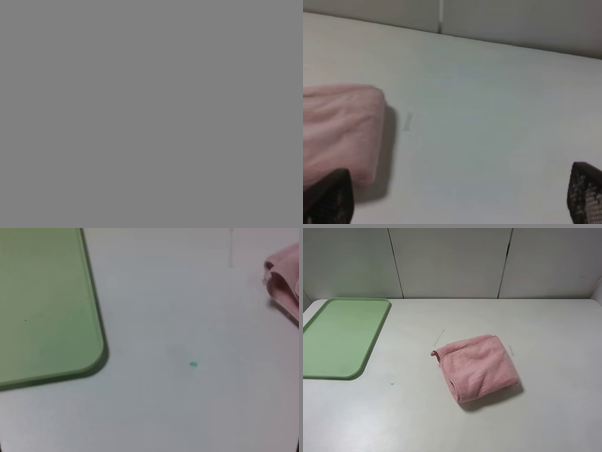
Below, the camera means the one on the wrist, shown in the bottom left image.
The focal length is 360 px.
Input: Lateral offset, tool tip to the tray @ (15, 299)?
A: right 15.0cm
B: left 15.0cm
Output: B
Input: Does the towel @ (298, 287) sit on the left-hand side of the gripper in this picture?
A: No
B: Yes
Output: A
Input: Report the distance the towel @ (298, 287) lies ahead of the fingertips along the gripper's heading.
A: 17.9cm
B: 31.5cm
C: 55.4cm
D: 97.7cm
Output: B
